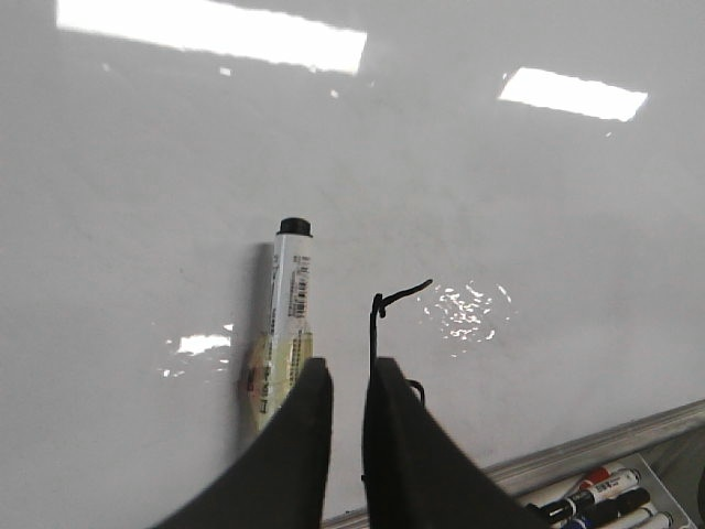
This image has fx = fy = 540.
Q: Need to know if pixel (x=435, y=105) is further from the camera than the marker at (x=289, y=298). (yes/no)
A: yes
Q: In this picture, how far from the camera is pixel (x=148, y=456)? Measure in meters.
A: 0.214 m
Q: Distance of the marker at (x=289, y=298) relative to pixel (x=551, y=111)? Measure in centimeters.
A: 21.9 cm
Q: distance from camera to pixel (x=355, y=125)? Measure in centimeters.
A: 26.8 cm
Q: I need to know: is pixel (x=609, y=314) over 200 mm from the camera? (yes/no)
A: yes
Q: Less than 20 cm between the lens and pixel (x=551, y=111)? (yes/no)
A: no
